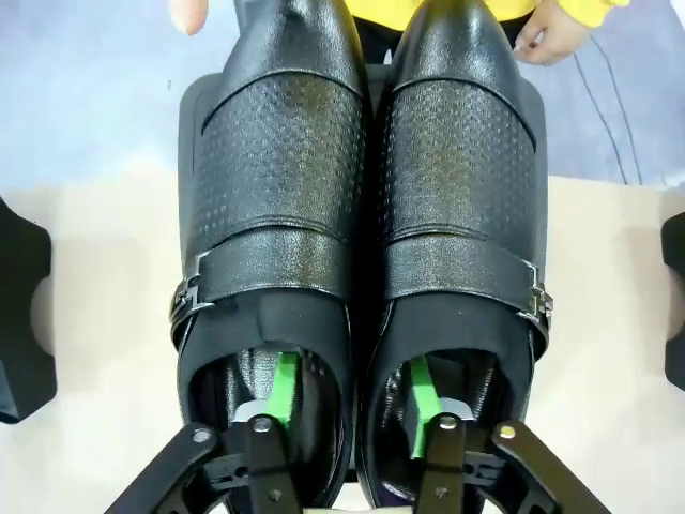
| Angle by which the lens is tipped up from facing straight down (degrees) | 7 deg |
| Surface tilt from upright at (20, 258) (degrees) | 3 deg |
